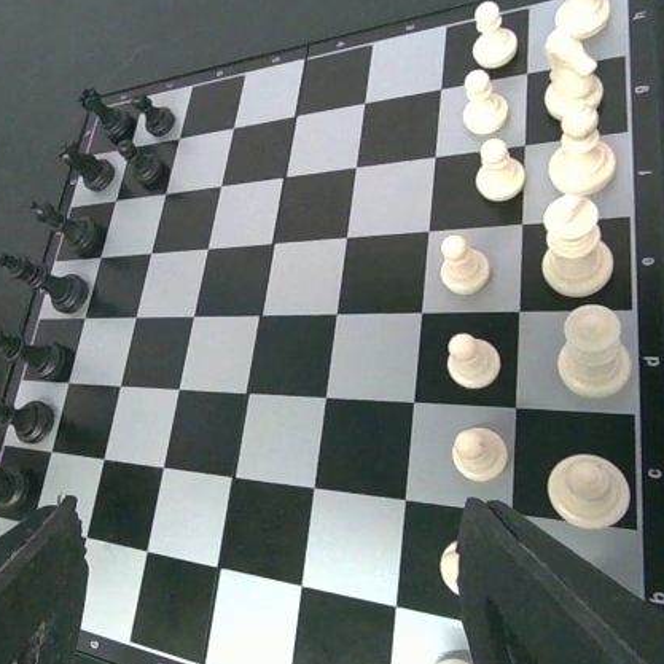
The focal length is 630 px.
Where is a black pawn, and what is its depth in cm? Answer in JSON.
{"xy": [158, 118], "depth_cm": 30.9}
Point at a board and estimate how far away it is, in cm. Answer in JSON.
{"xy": [261, 406], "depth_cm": 23.3}
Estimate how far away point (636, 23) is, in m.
0.215
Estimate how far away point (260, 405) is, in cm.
23.3
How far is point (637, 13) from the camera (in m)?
0.216
